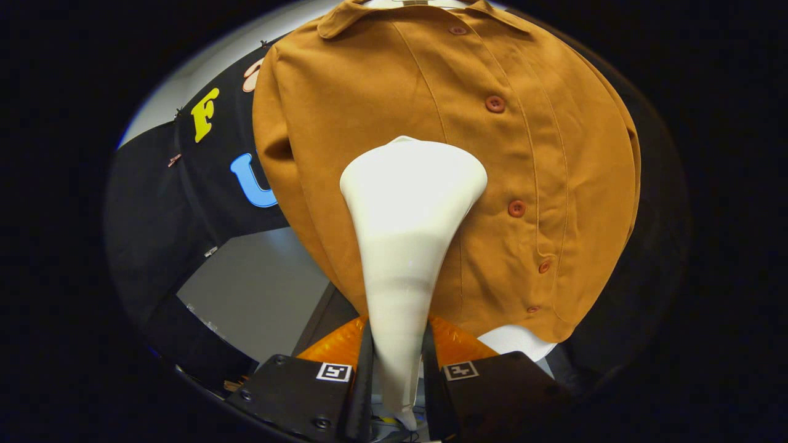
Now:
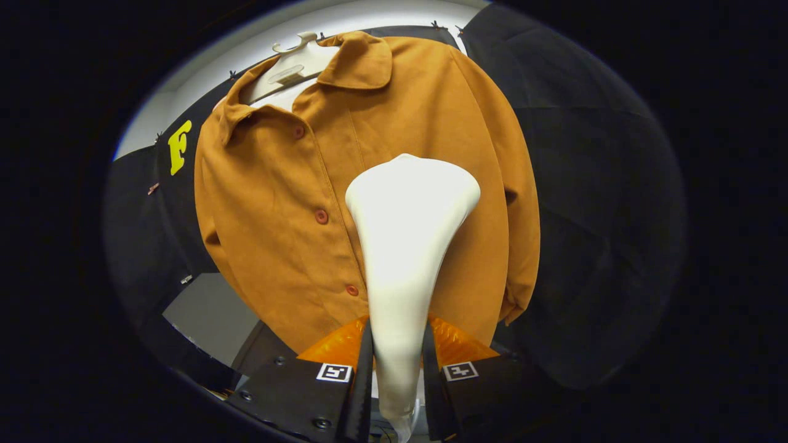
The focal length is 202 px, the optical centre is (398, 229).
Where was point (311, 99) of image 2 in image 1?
[461, 16]
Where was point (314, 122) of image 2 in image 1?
[475, 29]
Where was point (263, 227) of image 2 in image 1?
[393, 118]
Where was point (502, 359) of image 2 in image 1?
on the gripper
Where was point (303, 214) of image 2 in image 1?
[468, 102]
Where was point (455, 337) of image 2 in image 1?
on the gripper
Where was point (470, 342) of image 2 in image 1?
on the gripper
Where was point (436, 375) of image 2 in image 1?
on the gripper
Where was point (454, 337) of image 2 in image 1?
on the gripper
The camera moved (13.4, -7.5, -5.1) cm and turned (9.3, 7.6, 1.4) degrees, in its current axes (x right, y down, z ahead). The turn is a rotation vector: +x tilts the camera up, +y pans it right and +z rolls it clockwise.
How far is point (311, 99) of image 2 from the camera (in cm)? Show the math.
In image 1: (461, 16)
Lens distortion: too large to triangulate
Estimated depth: about 14.7 cm
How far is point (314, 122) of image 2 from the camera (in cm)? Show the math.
In image 1: (475, 29)
Lens distortion: too large to triangulate
Estimated depth: about 15.7 cm
